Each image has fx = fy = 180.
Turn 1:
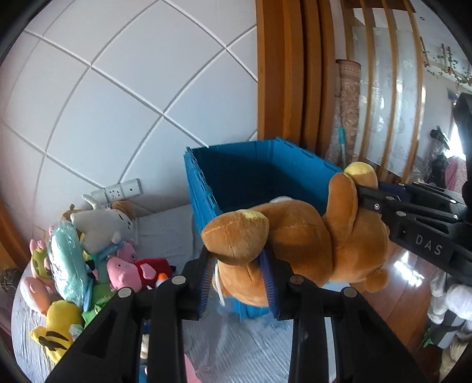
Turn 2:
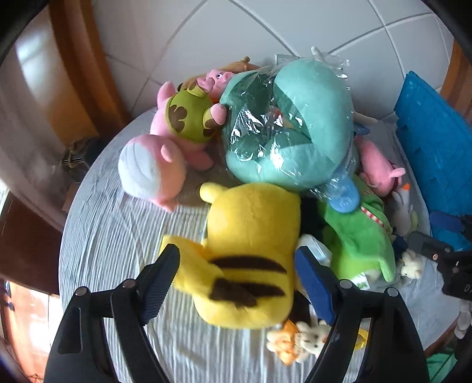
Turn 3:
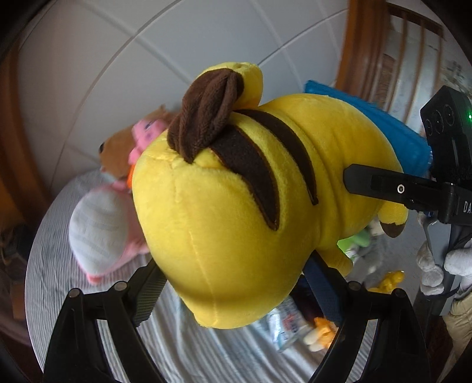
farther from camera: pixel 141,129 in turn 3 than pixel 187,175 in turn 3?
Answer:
Yes
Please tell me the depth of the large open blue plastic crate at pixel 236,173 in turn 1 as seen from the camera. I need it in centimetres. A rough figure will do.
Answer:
76 cm
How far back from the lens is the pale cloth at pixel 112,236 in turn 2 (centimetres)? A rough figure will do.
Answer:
34 cm
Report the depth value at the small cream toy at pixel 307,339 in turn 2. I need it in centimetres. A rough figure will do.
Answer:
18 cm
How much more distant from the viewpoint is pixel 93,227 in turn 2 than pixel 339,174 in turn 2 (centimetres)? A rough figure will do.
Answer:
12 cm
